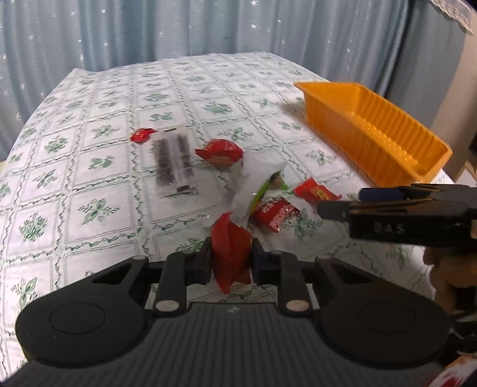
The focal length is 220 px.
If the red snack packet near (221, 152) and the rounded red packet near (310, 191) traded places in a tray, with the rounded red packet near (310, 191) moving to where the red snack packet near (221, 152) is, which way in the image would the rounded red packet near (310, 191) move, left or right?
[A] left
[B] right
A
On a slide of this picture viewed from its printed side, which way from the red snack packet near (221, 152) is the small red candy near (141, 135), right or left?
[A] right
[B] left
B
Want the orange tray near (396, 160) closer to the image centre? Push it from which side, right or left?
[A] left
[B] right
B
